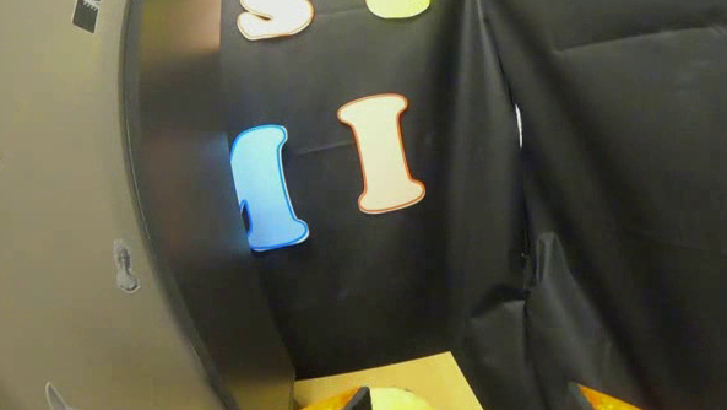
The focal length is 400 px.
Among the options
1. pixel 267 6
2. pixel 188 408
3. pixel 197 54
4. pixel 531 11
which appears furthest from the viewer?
pixel 267 6

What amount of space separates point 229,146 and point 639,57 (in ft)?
2.721

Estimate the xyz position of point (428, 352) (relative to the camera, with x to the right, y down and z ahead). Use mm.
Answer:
(160, 452, 977)

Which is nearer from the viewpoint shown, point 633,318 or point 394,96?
point 633,318

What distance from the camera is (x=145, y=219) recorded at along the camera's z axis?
0.345 metres

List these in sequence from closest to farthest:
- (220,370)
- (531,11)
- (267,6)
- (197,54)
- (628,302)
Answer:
(220,370) → (197,54) → (628,302) → (531,11) → (267,6)

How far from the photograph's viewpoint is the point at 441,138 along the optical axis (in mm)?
943

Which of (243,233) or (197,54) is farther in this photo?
(243,233)

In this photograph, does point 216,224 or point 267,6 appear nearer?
point 216,224

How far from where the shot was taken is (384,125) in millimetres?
914

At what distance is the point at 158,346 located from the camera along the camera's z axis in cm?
32.0

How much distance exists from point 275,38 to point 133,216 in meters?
0.685

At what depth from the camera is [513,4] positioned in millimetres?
755

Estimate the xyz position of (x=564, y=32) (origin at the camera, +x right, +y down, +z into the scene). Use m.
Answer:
(0.366, -0.397, 0.626)

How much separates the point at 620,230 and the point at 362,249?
57.5cm

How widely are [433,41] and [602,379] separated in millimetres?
1003

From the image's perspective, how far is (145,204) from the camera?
345 mm

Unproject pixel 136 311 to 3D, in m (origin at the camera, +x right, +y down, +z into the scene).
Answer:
(-0.213, 0.099, 0.300)

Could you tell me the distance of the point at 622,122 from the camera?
542mm

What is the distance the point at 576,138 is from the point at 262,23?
30.34 inches

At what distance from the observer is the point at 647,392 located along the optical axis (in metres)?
0.540

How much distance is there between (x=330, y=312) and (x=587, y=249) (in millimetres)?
616

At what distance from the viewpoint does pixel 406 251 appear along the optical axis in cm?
94.6
